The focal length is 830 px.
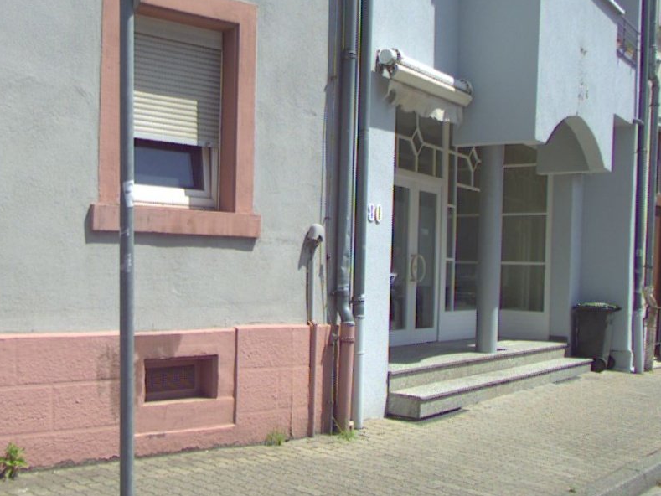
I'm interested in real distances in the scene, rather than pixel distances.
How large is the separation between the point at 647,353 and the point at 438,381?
562 centimetres

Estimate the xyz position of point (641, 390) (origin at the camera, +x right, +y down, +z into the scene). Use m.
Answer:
(3.49, 1.60, 10.65)

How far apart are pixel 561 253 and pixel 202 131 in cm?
797

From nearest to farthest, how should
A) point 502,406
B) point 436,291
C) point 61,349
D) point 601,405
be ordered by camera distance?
point 61,349, point 502,406, point 601,405, point 436,291

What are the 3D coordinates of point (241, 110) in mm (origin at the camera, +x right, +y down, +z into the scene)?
(-676, -1007, 6348)

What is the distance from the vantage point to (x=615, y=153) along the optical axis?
13235 mm

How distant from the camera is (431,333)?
11.4 m

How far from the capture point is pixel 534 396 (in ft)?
31.0

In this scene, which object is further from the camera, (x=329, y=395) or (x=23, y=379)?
(x=329, y=395)

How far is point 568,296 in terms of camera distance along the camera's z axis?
42.5 ft

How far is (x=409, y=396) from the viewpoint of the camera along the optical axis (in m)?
7.82

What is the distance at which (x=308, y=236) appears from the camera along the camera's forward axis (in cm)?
684

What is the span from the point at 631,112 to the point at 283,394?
815 centimetres

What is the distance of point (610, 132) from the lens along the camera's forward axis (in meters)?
11.0

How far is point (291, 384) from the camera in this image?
660 centimetres

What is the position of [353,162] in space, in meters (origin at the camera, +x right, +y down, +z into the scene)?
(0.17, -0.69, 7.24)

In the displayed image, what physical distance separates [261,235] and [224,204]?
1.18ft

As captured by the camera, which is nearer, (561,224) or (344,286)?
(344,286)

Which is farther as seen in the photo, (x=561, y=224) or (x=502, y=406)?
(x=561, y=224)

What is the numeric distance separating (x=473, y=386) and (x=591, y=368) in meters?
4.29

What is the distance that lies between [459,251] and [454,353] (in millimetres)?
5123

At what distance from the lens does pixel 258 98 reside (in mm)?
6482

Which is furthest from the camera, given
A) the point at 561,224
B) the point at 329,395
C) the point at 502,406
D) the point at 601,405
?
the point at 561,224
